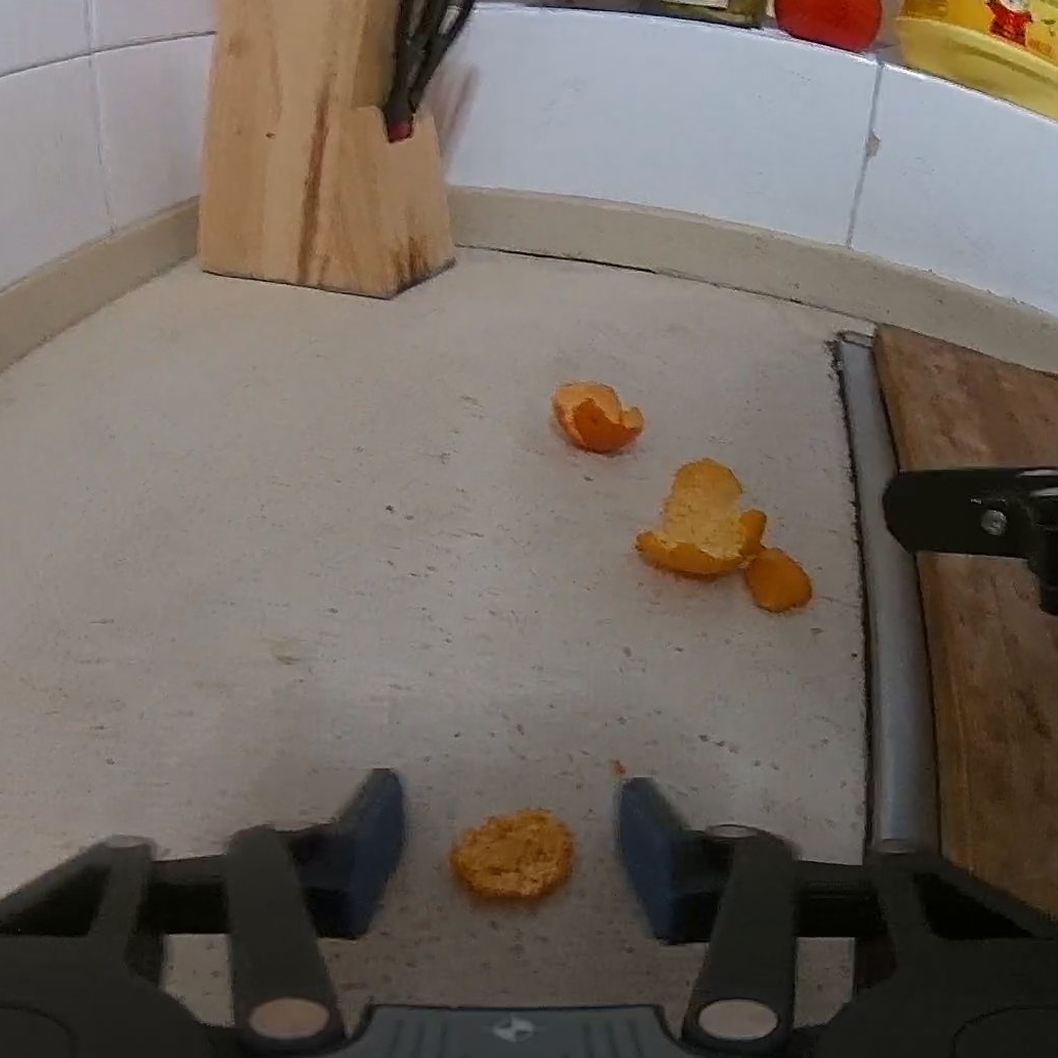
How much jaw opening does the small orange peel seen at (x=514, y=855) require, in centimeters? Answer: Close to 2.7 cm.
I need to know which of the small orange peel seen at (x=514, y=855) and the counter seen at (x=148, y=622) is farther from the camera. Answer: Probably the counter.
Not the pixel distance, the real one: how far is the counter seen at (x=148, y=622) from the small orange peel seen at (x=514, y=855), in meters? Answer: Around 0.130 m, point to point.
